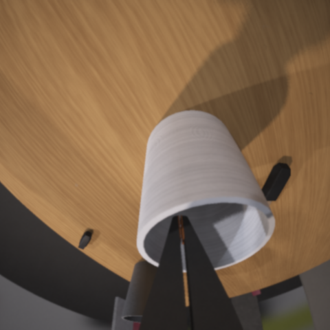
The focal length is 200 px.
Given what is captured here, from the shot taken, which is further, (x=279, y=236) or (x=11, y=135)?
(x=279, y=236)

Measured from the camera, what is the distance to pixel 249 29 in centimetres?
9.9

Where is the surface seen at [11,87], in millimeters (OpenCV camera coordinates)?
(-119, -61, 114)

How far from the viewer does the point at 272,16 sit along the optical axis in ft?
0.300

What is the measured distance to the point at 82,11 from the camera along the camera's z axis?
0.296ft

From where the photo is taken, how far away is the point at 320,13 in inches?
3.26

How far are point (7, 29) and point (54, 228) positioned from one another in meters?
0.226

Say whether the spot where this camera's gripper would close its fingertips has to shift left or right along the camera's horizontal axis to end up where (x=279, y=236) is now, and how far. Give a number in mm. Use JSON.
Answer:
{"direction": "right", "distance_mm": 156}

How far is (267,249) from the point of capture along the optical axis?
0.262 metres

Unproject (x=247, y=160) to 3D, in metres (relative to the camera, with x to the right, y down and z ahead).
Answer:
(0.070, -0.004, 0.160)

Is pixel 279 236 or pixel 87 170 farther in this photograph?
pixel 279 236

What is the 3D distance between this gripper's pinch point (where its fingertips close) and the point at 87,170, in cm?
9.8

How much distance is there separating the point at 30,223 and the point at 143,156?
1.700 metres

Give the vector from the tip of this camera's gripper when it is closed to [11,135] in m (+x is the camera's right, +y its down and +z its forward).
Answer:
(-0.146, -0.056, 0.031)

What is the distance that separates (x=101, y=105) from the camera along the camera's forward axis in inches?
5.13

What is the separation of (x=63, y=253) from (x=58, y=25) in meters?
2.022

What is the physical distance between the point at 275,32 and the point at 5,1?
19.1 centimetres

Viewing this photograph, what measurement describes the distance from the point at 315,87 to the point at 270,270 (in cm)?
35.0

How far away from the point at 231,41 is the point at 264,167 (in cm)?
11.1

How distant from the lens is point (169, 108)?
0.133 metres

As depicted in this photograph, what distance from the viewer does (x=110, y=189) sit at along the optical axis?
178 mm

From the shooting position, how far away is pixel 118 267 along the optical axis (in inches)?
11.15

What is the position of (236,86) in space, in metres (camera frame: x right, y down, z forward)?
(0.049, -0.053, 0.123)
